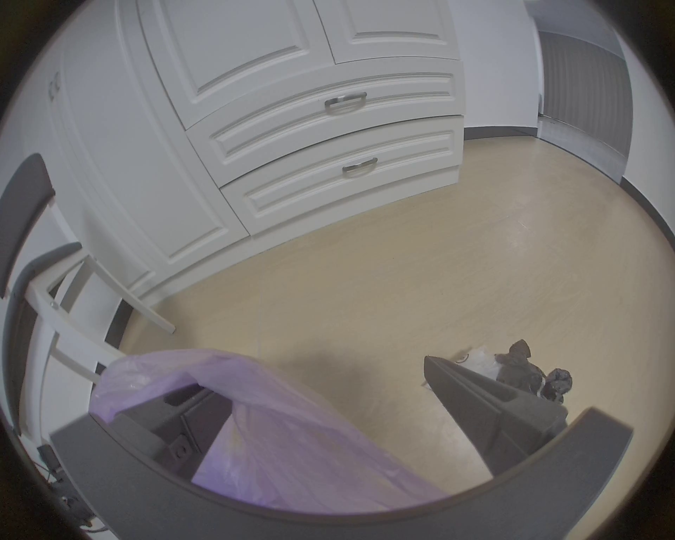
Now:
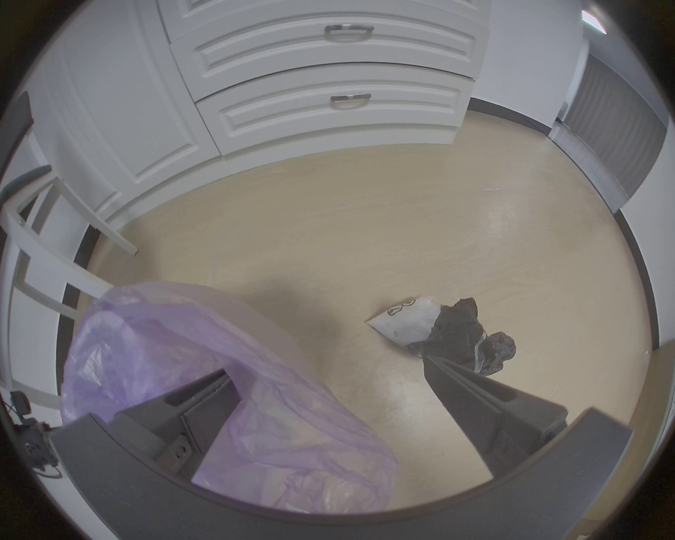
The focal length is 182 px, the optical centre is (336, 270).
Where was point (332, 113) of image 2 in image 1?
[346, 183]
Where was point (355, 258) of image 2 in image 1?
[399, 323]
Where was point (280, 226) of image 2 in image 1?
[319, 300]
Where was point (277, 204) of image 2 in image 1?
[311, 278]
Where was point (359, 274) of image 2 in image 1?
[407, 338]
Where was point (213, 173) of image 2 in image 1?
[244, 252]
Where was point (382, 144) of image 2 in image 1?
[396, 200]
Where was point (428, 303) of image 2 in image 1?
[482, 355]
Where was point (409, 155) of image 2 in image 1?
[423, 205]
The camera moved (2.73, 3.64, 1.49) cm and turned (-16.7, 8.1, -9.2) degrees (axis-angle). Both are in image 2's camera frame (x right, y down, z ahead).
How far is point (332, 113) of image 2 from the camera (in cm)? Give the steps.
In image 1: (346, 183)
Lens distortion: too large to triangulate
Estimated depth ≈ 40.9 cm
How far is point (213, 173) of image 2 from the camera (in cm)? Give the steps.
In image 1: (244, 252)
Lens distortion: too large to triangulate
Estimated depth ≈ 49.6 cm
